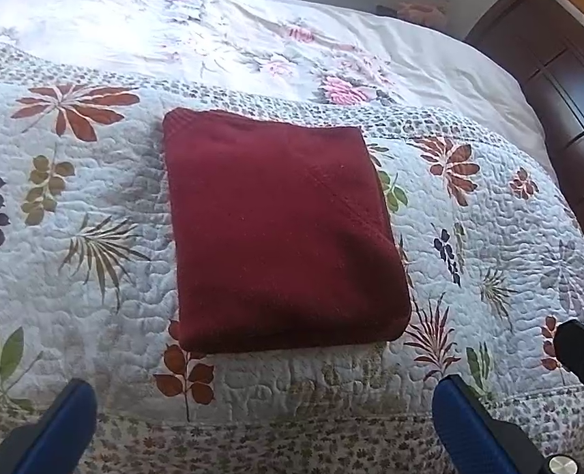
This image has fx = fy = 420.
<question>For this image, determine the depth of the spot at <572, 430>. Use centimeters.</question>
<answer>50.2 centimeters</answer>
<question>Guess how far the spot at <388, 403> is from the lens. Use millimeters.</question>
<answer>429 millimeters</answer>
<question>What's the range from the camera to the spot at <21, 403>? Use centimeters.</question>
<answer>33.2 centimeters</answer>
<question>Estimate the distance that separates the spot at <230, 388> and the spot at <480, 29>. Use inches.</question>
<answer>74.5 inches</answer>
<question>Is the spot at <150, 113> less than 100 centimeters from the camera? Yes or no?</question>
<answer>yes</answer>
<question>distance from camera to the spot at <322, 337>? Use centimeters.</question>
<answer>39.7 centimeters</answer>
